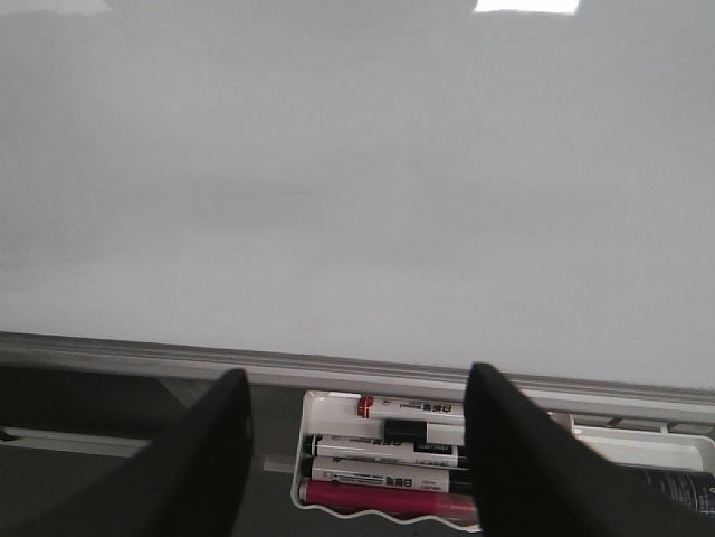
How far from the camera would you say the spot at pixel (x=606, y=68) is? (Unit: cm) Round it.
About 21 cm.

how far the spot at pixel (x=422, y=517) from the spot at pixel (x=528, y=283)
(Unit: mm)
Best guess: 227 mm.

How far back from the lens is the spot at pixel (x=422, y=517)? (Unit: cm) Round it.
40 cm.

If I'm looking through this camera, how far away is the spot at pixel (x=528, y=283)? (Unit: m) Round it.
Close to 0.25 m.

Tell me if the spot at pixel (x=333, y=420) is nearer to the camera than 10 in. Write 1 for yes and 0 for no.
0

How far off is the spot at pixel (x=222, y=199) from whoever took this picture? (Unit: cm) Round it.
That's 25 cm.

